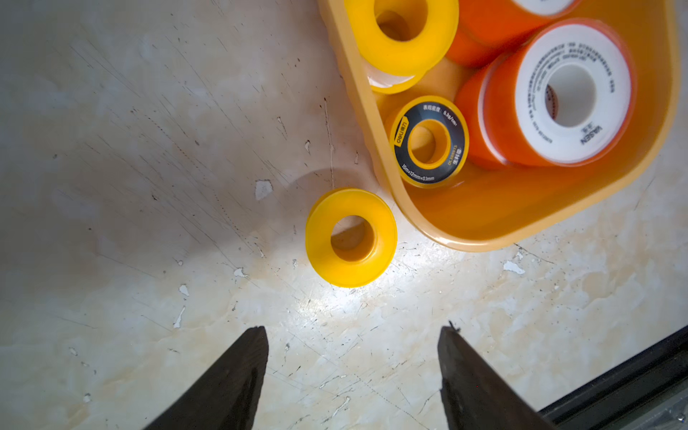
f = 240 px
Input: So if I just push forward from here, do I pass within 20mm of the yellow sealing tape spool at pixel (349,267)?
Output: yes
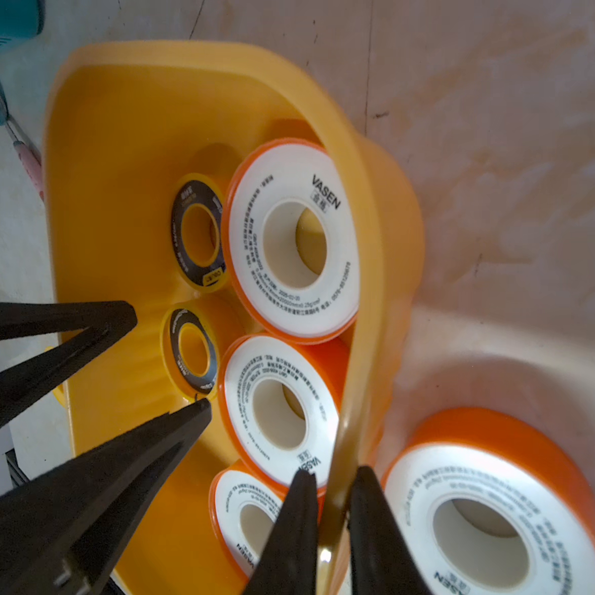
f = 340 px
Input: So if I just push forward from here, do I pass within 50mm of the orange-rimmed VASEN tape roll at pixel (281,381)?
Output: yes
